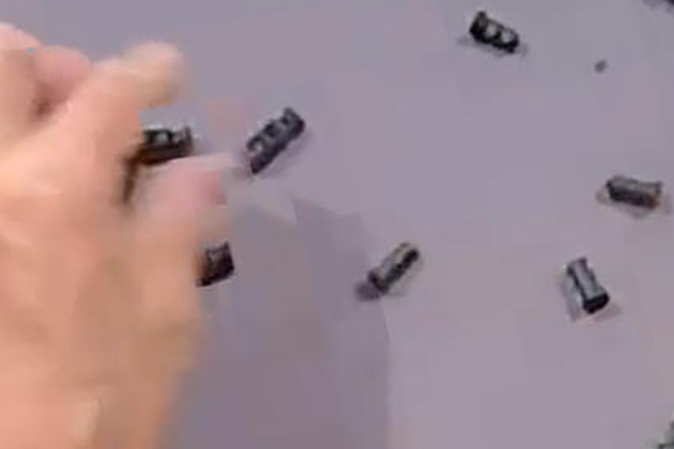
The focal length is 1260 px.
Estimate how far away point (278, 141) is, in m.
0.397
